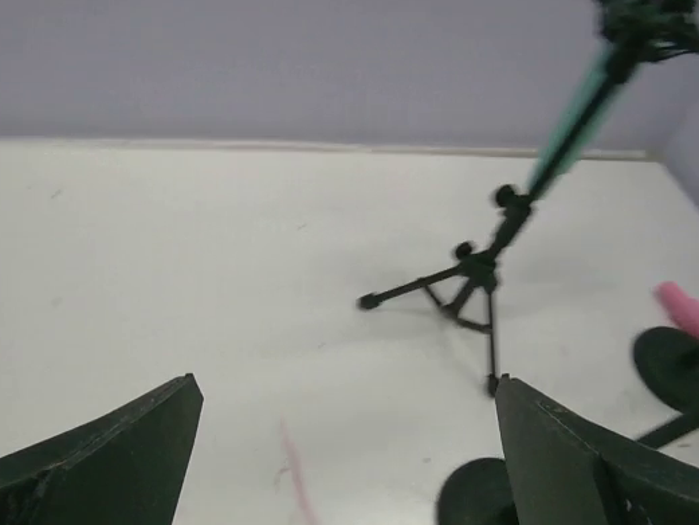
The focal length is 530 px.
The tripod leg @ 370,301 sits 51.2 cm from the camera.
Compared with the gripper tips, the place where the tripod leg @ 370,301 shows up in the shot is higher.
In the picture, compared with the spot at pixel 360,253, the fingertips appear lower.
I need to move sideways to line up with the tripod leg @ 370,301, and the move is 0.8 cm right.
